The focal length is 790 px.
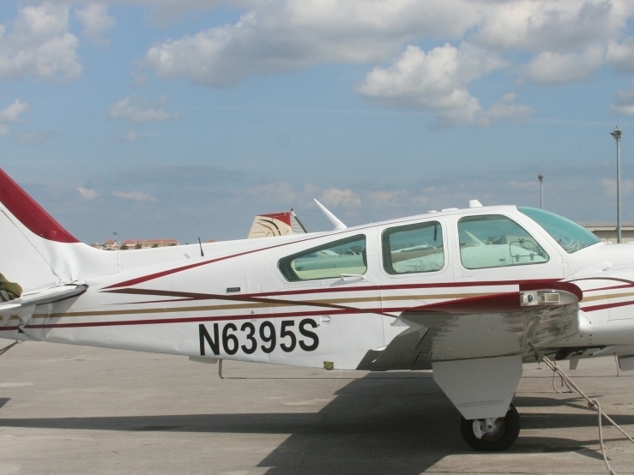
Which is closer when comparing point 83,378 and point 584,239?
point 584,239

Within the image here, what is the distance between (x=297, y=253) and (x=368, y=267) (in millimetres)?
728

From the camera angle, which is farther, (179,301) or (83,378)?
(83,378)

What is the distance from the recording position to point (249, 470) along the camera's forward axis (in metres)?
6.77

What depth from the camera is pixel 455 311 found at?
5.27m

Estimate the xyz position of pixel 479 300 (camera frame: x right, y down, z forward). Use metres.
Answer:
(1.06, 0.41, 5.09)

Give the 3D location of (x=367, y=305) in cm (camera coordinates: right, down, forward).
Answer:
(46, 62, 720)

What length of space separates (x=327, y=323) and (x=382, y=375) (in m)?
5.11

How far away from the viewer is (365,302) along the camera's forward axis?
7206mm

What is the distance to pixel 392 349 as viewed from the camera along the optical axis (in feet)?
21.4

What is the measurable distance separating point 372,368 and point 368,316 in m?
0.50

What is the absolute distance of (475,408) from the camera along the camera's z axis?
22.6 feet

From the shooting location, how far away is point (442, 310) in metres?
5.31

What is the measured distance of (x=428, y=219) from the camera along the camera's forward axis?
7.26 m

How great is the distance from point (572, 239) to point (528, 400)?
3078mm

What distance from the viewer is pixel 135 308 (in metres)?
7.98

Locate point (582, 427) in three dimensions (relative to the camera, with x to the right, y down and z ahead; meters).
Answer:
(2.75, 1.97, 7.94)

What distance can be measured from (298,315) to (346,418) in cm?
207

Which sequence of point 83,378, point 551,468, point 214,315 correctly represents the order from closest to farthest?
point 551,468 < point 214,315 < point 83,378

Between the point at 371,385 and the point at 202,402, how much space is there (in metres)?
2.42

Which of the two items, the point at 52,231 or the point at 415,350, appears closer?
the point at 415,350

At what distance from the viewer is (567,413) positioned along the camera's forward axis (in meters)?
8.70

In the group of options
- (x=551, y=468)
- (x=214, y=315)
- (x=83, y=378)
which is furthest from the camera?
(x=83, y=378)
